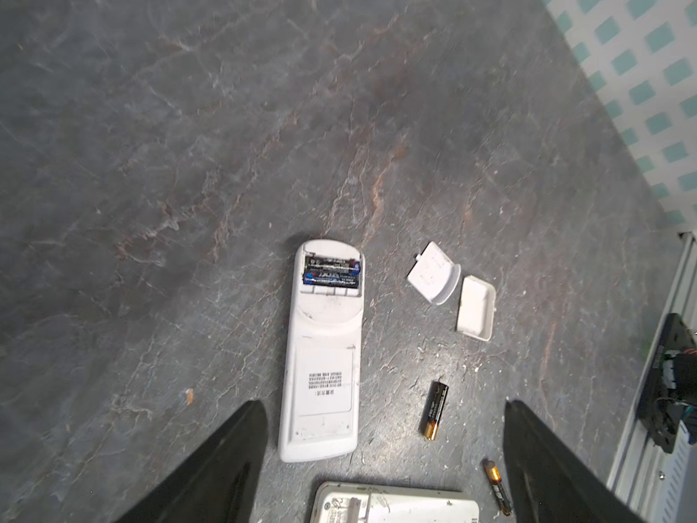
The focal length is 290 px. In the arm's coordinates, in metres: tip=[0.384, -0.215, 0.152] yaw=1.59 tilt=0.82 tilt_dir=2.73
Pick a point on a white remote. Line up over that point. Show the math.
White remote: pixel (320, 398)
Where the gripper would land: (306, 376)
Error right in the picture ~ 0.011 m
Error up in the picture ~ -0.014 m
Picture right, in the arm's axes = (cos(yaw), sin(yaw)) = (cos(1.59), sin(1.59)) = (-0.019, 1.000)
Picture up, in the arm's axes = (-sin(yaw), cos(yaw)) = (-1.000, -0.019)
Move = error right * picture right + error up * picture up = 0.011 * (-0.019, 1.000) + (-0.014) * (-1.000, -0.019) = (0.014, 0.011) m
Goal = tip + move = (0.384, -0.215) + (0.014, 0.011) = (0.398, -0.204) m
Length of the move = sqrt(0.014**2 + 0.011**2) = 0.018 m
Already lined up (within 0.02 m)? 0.018 < 0.02, so yes
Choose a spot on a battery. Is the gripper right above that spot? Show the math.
Battery: pixel (439, 395)
Where the gripper would land: (306, 376)
Error right in the picture ~ 0.120 m
Error up in the picture ~ -0.021 m
Picture right, in the arm's axes = (cos(yaw), sin(yaw)) = (cos(1.59), sin(1.59)) = (-0.019, 1.000)
Picture up, in the arm's axes = (-sin(yaw), cos(yaw)) = (-1.000, -0.019)
Move = error right * picture right + error up * picture up = 0.120 * (-0.019, 1.000) + (-0.021) * (-1.000, -0.019) = (0.019, 0.120) m
Goal = tip + move = (0.384, -0.215) + (0.019, 0.120) = (0.403, -0.095) m
Length of the move = sqrt(0.019**2 + 0.120**2) = 0.121 m
Lined up (within 0.02 m)? 0.121 >= 0.02, so no
